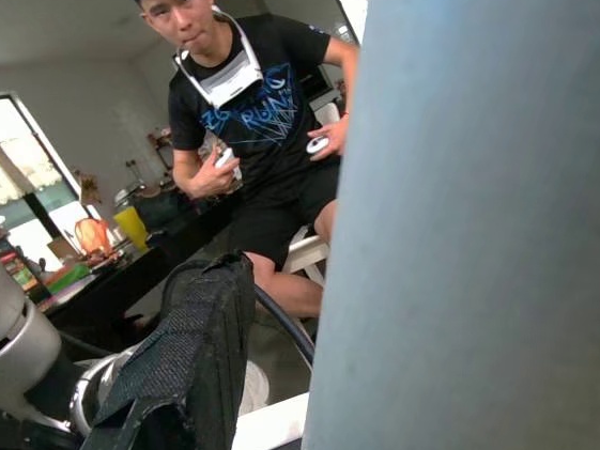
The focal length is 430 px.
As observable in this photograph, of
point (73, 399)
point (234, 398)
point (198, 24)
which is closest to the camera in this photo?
point (234, 398)

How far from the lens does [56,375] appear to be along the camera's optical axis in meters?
0.302

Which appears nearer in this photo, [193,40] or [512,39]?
[512,39]

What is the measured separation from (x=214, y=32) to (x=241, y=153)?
278mm

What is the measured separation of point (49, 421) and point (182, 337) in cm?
29.3

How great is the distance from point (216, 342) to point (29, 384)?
0.925 ft

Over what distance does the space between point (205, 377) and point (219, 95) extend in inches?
40.18

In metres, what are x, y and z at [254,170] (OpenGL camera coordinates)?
(-0.114, 0.136, -1.072)

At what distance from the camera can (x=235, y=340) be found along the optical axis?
0.086 meters

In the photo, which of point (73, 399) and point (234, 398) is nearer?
point (234, 398)

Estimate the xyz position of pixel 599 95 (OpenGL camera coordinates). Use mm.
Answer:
(35, 15, -49)

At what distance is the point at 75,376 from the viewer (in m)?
0.312

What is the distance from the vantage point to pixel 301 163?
1065mm

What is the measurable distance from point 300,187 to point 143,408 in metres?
1.021

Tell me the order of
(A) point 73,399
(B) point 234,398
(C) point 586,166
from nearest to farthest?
(C) point 586,166 < (B) point 234,398 < (A) point 73,399

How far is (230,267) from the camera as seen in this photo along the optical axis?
0.305ft

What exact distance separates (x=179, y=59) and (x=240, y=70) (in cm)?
14.9

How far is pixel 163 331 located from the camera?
76mm

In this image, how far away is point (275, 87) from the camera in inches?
40.26

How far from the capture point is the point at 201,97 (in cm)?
102.8

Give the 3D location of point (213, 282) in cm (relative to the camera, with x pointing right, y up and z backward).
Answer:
(-1.7, -1.1, -8.7)

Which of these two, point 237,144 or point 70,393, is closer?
point 70,393

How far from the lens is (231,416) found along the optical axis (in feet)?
0.265
